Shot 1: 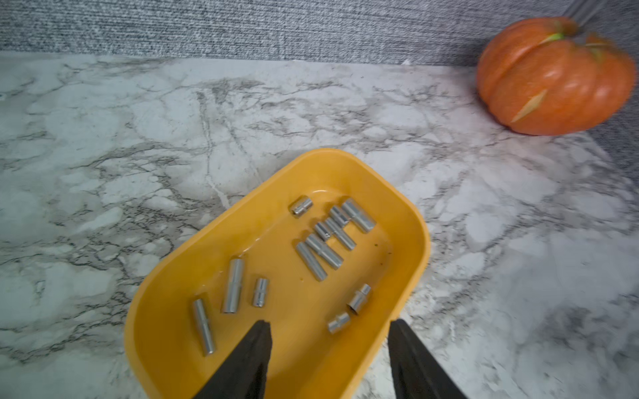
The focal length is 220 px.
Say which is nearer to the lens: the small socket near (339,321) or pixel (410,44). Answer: The small socket near (339,321).
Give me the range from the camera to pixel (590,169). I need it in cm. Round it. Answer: 40 cm.
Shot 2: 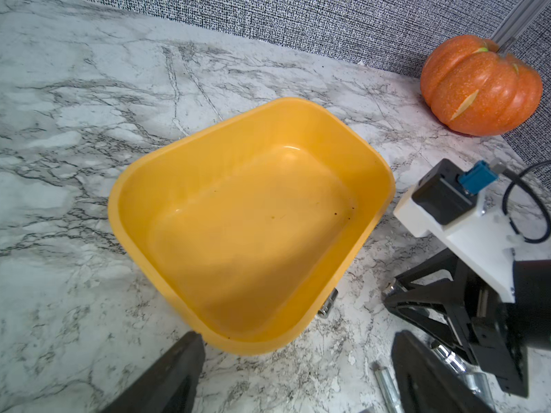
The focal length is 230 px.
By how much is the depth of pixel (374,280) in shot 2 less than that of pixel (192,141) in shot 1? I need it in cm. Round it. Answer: 5 cm.
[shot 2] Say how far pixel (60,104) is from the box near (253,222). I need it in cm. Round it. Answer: 23 cm.
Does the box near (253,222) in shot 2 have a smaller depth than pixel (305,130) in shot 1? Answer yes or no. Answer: Yes.
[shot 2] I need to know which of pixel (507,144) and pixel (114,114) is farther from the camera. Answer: Pixel (507,144).
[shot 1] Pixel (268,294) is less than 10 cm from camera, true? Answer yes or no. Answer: No.
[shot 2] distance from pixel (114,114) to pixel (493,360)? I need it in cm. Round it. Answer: 39 cm.
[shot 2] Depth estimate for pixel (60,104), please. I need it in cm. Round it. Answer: 25 cm.
